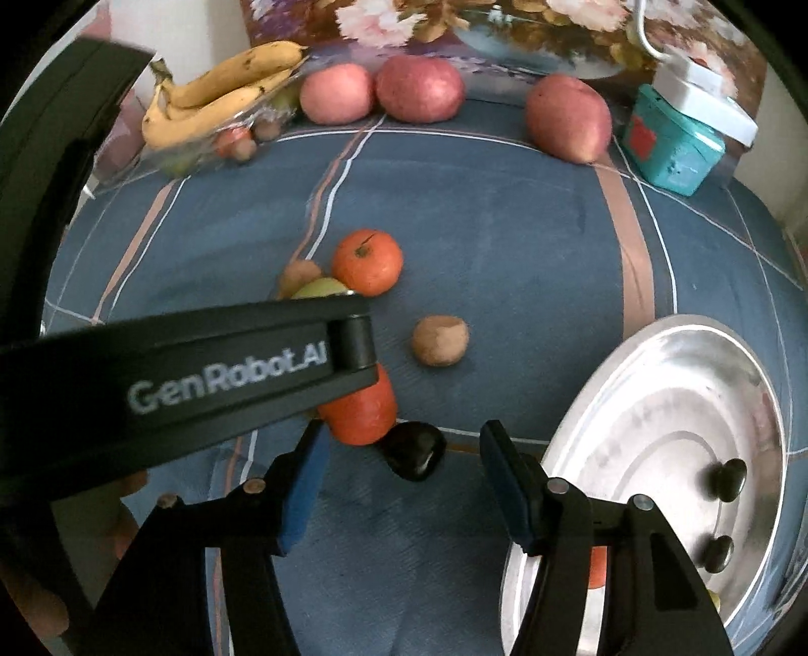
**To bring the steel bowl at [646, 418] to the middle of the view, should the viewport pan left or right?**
right

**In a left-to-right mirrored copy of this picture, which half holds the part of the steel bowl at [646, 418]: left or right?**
left

